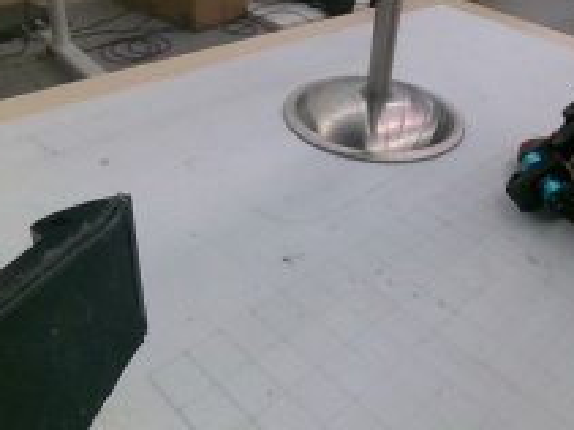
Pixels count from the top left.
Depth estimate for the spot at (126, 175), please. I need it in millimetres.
About 403 mm.

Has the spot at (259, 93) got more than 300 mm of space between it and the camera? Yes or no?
Yes.

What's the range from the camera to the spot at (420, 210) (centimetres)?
38.0 cm.

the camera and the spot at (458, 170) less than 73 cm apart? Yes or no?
Yes.

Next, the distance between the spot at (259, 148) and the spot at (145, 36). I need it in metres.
Estimated: 1.976 m.

